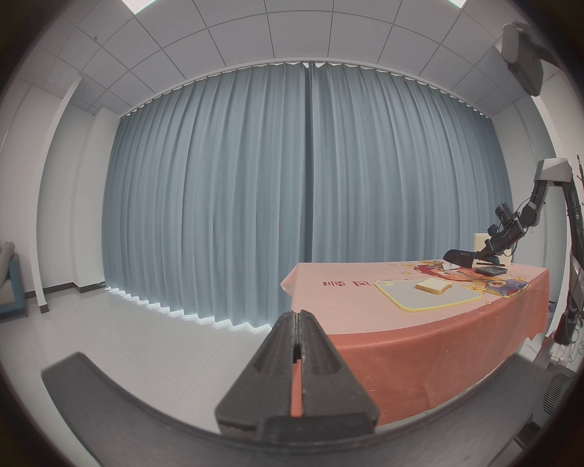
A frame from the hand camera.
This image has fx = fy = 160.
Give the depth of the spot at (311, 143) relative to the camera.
approximately 1251 millimetres
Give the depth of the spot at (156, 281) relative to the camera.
approximately 1354 millimetres
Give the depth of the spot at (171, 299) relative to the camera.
approximately 1373 millimetres
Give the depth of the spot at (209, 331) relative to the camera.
approximately 1206 millimetres
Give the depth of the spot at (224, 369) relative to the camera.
approximately 794 millimetres
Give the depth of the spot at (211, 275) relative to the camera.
approximately 1316 millimetres
